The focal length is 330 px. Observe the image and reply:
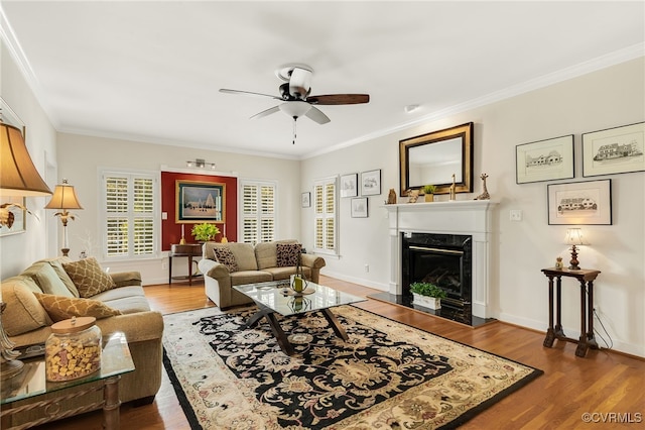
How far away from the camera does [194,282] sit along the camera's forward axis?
20.6 ft

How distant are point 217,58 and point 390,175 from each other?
333 cm

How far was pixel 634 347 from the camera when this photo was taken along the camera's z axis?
2.94m

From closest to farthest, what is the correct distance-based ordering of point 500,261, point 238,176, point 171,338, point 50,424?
point 50,424
point 171,338
point 500,261
point 238,176

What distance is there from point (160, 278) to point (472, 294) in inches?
211

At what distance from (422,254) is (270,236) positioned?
3746mm

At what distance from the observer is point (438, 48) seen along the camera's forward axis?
2891 mm

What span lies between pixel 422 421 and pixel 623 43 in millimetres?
3510

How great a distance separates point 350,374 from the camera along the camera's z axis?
2572 millimetres

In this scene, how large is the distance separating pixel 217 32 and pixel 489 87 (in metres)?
2.99

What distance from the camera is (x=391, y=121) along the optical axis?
16.6 ft

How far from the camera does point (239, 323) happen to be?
3.80 meters

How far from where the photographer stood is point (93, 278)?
3.35 meters

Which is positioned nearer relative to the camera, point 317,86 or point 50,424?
point 50,424

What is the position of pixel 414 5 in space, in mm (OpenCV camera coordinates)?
(645, -1463, 2291)

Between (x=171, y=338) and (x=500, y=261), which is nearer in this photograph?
(x=171, y=338)

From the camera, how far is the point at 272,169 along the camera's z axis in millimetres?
7535

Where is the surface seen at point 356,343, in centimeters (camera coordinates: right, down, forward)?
(33, 125, 319)

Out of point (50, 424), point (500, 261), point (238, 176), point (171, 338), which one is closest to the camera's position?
point (50, 424)

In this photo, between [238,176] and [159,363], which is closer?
[159,363]

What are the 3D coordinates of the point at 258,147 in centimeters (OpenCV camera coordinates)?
(-135, -141, 690)

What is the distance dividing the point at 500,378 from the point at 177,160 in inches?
243

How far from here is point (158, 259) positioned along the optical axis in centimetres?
617
